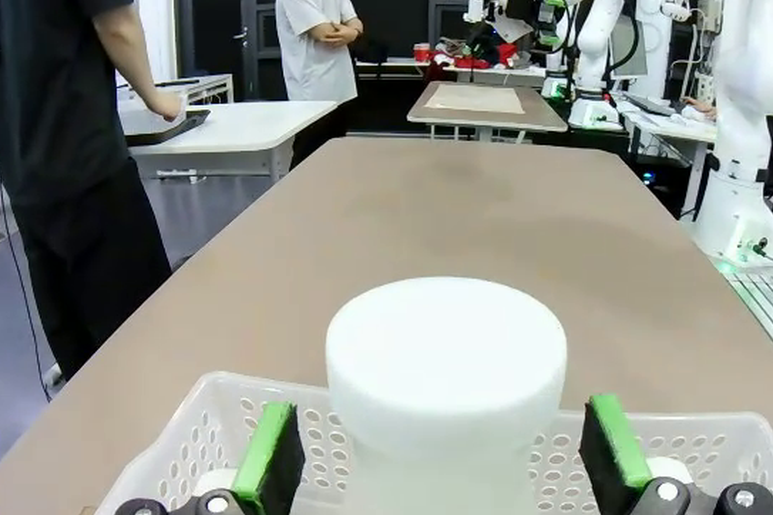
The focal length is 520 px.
Query: Does a 100 mm opening suffice to grasp the white cap across its width? Reply YES or NO.
Result: YES.
Query: Next: the white cap or the white basket, which is closer to the camera?
Result: The white cap.
